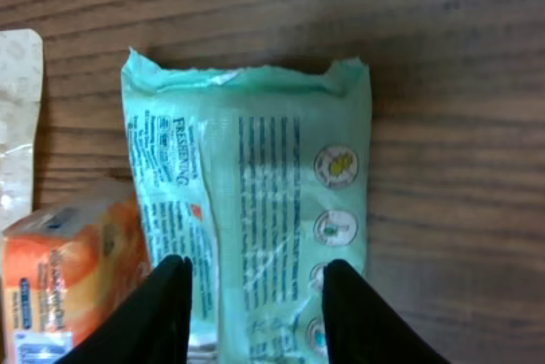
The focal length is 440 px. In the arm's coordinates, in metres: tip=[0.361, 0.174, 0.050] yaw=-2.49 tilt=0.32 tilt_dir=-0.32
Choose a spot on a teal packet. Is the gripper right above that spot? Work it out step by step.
Teal packet: at (247, 136)
Where the gripper would land: (280, 223)
Error right in the image ≈ -0.009 m
Error up in the image ≈ 0.026 m
Image right, in the arm's axes = (cos(yaw), sin(yaw)) = (cos(-2.49), sin(-2.49)) = (-0.795, -0.606)
Image up, in the arm's axes = (-sin(yaw), cos(yaw)) = (0.606, -0.795)
Move = error right × image right + error up × image up = -0.009 × (-0.795, -0.606) + 0.026 × (0.606, -0.795) = (0.023, -0.015) m
Target = tip + move = (0.361, 0.174) + (0.023, -0.015) = (0.384, 0.159) m
Length of the move = √(0.023² + (-0.015)²) = 0.027 m
Lined up (within 0.02 m)? 0.027 ≥ 0.02, so no
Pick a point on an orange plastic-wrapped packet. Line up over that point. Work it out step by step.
Orange plastic-wrapped packet: at (74, 251)
Where the gripper would land: (280, 223)
Error right in the image ≈ -0.051 m
Error up in the image ≈ -0.003 m
Image right, in the arm's axes = (cos(yaw), sin(yaw)) = (cos(-2.49), sin(-2.49)) = (-0.795, -0.606)
Image up, in the arm's axes = (-sin(yaw), cos(yaw)) = (0.606, -0.795)
Move = error right × image right + error up × image up = -0.051 × (-0.795, -0.606) + (-0.003) × (0.606, -0.795) = (0.039, 0.033) m
Target = tip + move = (0.361, 0.174) + (0.039, 0.033) = (0.400, 0.207) m
Length of the move = √(0.039² + 0.033²) = 0.051 m
Lined up before the move (within 0.02 m)? 0.051 ≥ 0.02, so no
